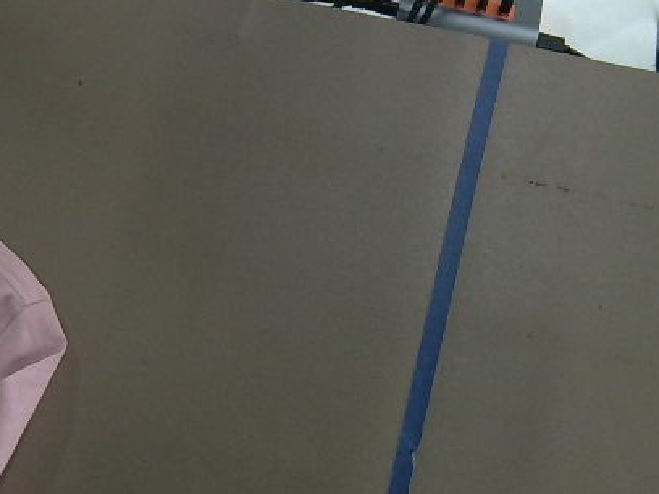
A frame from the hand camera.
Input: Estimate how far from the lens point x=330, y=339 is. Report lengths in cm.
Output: 36.5 cm.
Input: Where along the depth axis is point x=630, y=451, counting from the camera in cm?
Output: 35.2 cm.
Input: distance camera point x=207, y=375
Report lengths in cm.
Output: 35.8 cm.
